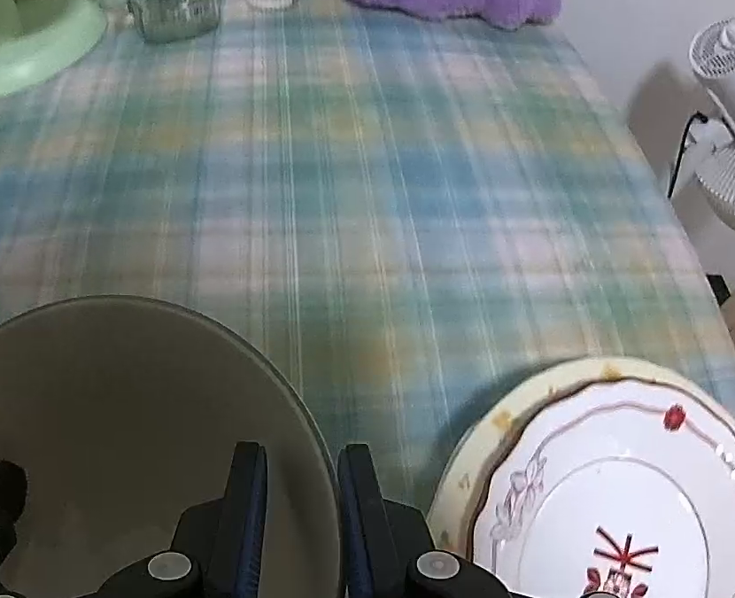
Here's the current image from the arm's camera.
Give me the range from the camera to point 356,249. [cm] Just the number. 31.9
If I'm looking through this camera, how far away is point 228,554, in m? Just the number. 0.075
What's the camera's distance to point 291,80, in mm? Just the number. 402
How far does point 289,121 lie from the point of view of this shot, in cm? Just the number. 37.4
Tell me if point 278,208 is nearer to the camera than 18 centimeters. No
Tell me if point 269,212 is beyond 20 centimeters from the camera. Yes
